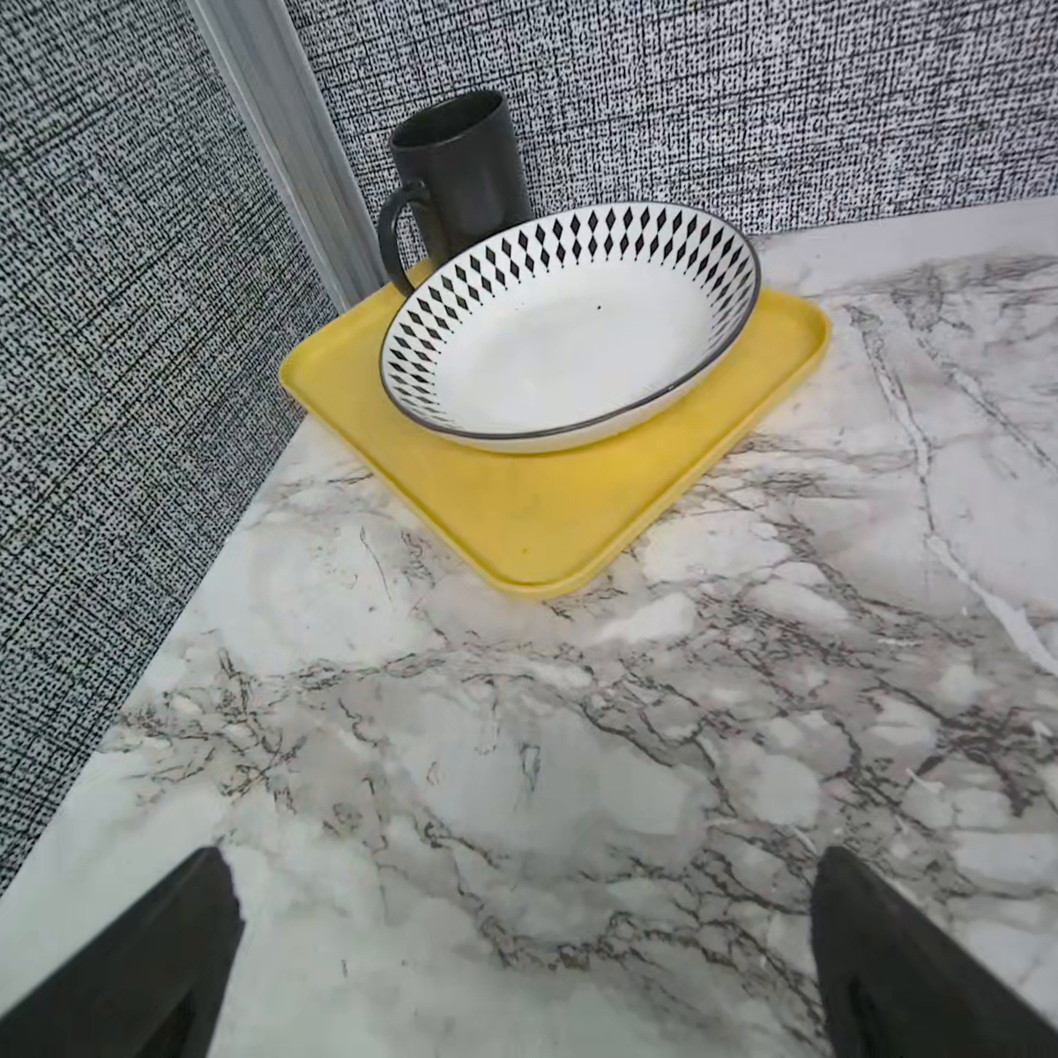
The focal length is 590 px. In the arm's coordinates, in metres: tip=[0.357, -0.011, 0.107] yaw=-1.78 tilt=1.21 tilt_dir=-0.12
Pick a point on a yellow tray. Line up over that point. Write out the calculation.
Yellow tray: at (540, 519)
Going straight down, the gripper lands at: (591, 971)
Error right in the picture ≈ -0.008 m
Error up in the picture ≈ 0.161 m
Picture right, in the arm's axes = (cos(yaw), sin(yaw)) = (cos(-1.78), sin(-1.78)) = (-0.208, -0.978)
Picture up, in the arm's axes = (-sin(yaw), cos(yaw)) = (0.978, -0.208)
Move = error right · picture right + error up · picture up = -0.008 · (-0.208, -0.978) + 0.161 · (0.978, -0.208) = (0.159, -0.026) m
Target = tip + move = (0.357, -0.011) + (0.159, -0.026) = (0.516, -0.037) m
Distance to move = √(0.159² + (-0.026)²) = 0.161 m
Lined up before the move (within 0.02 m)? 0.161 ≥ 0.02, so no
